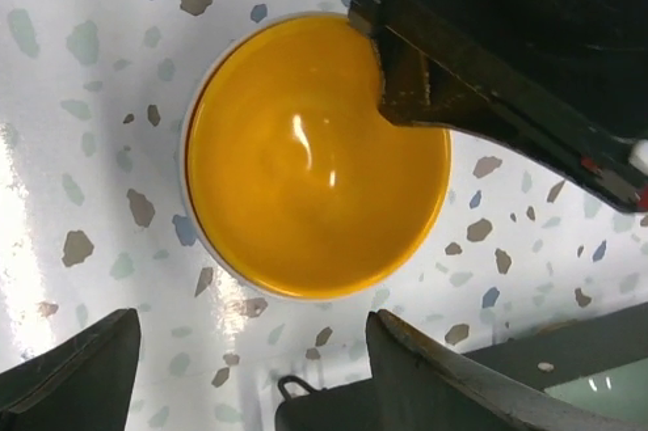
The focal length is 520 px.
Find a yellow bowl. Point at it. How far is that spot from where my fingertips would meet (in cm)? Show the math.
Where the fingertips would meet: pixel (250, 319), depth ≈ 14.9 cm
Yellow bowl: pixel (314, 195), depth ≈ 24.9 cm
Ahead = object depth − fingertip depth = 24.9 − 14.9 = 10.0 cm
Right of the fingertips ≈ 3.0 cm
Down from the fingertips ≈ -4.7 cm
Straight-line distance = √(ahead² + right² + down²) = √(10.0² + 3.0² + (-4.7)²) = 11.4 cm
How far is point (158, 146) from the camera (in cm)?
26.2
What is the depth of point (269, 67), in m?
0.203
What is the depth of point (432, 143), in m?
0.221
